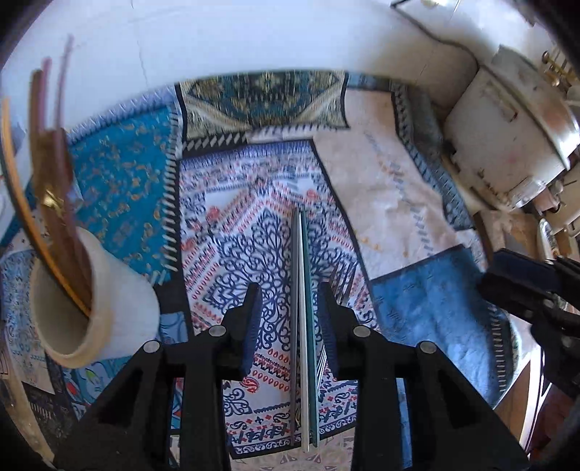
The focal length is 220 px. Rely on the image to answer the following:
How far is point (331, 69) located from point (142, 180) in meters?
0.303

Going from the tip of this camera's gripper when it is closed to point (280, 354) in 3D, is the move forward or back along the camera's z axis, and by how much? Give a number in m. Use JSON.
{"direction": "forward", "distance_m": 0.040}

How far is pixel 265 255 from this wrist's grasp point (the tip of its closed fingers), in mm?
80

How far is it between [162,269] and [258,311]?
0.436ft

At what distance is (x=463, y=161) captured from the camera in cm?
29.1

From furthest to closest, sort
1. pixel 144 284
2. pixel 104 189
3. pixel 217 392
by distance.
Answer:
pixel 104 189, pixel 144 284, pixel 217 392

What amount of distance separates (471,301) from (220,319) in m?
0.307

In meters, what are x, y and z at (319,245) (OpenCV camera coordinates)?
(0.029, 0.012, 0.216)

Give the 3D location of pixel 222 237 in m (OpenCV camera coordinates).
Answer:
(-0.065, 0.004, 0.205)

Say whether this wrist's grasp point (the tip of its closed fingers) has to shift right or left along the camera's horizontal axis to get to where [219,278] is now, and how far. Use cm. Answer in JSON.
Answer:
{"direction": "left", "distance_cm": 6.4}

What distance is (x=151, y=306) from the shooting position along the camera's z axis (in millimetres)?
153

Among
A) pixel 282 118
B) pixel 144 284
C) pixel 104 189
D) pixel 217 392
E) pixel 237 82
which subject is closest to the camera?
pixel 217 392

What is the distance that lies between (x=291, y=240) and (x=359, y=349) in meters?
0.151

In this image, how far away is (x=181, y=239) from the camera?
0.199 metres

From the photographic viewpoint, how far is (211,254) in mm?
198

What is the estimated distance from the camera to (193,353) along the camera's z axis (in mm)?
65

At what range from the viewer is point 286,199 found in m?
0.235

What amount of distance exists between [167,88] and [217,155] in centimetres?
12.4

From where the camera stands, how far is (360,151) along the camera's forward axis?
283 millimetres

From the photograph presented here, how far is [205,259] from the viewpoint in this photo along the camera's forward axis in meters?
0.194

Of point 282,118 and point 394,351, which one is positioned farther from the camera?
point 282,118

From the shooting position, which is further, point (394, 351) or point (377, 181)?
point (377, 181)

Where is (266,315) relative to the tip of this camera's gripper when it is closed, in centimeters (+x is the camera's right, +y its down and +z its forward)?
(-2.1, 3.6, 5.3)

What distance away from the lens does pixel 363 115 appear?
0.315 m

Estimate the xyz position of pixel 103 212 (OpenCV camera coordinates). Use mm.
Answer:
(-222, -24, 194)

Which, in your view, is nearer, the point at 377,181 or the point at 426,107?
the point at 377,181

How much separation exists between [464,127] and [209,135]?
41.6 centimetres
